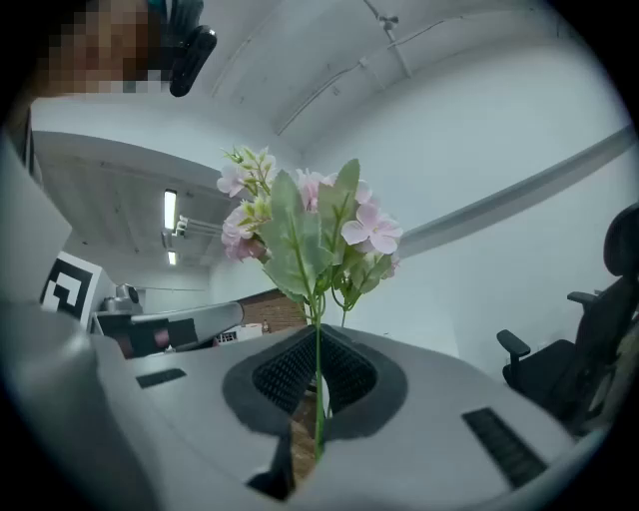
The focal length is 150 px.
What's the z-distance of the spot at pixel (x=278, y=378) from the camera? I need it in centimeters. 6 centimeters
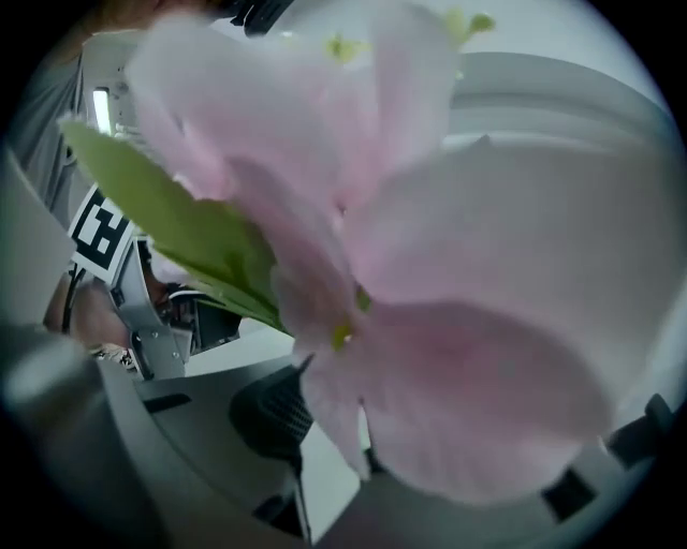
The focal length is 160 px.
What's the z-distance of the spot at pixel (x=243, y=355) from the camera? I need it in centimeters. 37 centimeters
